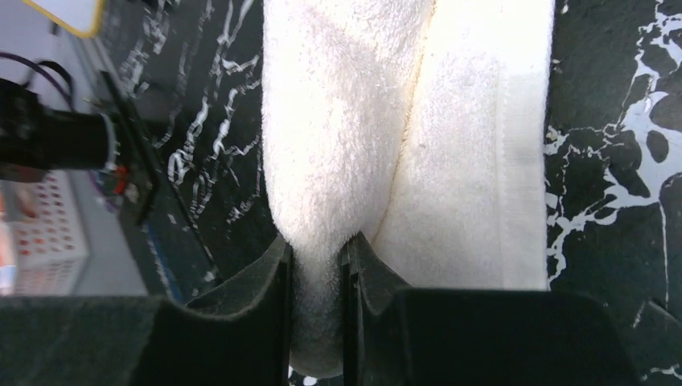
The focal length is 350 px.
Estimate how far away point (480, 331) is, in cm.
3.2
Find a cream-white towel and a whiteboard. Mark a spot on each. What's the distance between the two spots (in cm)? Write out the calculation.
Cream-white towel: at (405, 80), depth ≈ 14.9 cm
Whiteboard: at (84, 26), depth ≈ 34.9 cm
Offset in the image plane ≈ 31.3 cm
Depth offset = 34.9 − 14.9 = 20.0 cm
Total distance = √(offset in the image plane² + depth offset²) = √(31.3² + 20.0²) = 37.1 cm
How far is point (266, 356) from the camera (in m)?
0.077
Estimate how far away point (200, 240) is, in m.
0.294
